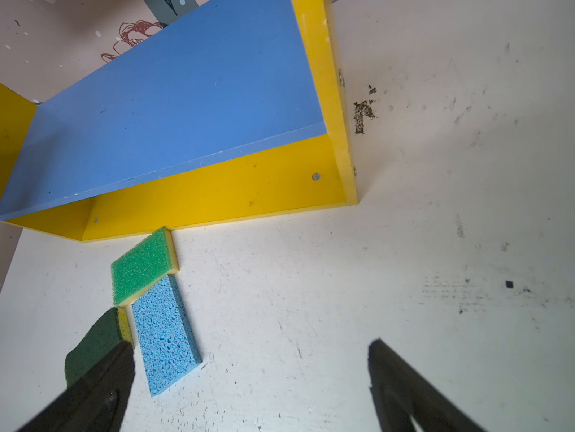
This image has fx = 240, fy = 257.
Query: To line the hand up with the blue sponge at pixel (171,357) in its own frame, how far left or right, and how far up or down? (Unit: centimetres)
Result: 9.7 centimetres to the left, 19.9 centimetres down.
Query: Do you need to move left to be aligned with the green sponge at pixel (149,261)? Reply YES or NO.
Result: YES.
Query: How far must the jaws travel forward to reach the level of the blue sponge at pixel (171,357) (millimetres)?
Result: About 135 millimetres.
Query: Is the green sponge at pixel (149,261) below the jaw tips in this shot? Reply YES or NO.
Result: NO.
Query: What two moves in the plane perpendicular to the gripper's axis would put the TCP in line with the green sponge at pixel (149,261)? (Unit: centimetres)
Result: 14.8 centimetres to the left, 13.6 centimetres down.
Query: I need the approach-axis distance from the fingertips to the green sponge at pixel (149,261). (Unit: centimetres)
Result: About 23.5 centimetres.
